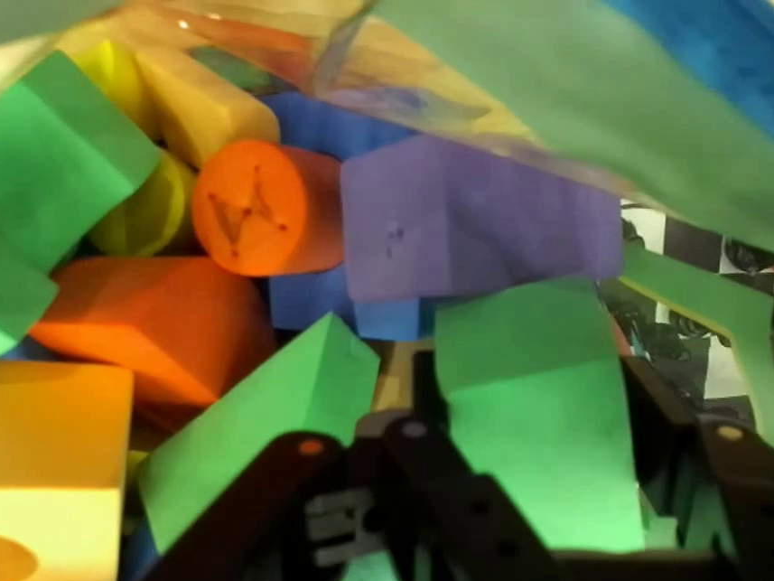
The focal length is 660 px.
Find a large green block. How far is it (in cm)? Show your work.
Location: (307, 391)
Edges: (150, 523), (373, 351)
Apparent size = sqrt((373 - 150)**2 + (523 - 351)**2) = 282 px
Physical size ~ 8.3 cm
Depth = focal length * physical size / apparent size = 660 * 8.3 / 282 = 19.4 cm
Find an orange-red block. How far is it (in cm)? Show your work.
Location: (163, 317)
Edges: (72, 262), (242, 377)
Apparent size = sqrt((242 - 72)**2 + (377 - 262)**2) = 205 px
Physical size ~ 6.1 cm
Depth = focal length * physical size / apparent size = 660 * 6.1 / 205 = 19.6 cm
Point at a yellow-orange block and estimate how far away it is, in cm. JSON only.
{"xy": [26, 489], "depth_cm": 16.3}
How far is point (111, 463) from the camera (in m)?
0.17
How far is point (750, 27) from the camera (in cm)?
7.9
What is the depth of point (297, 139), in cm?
21.2
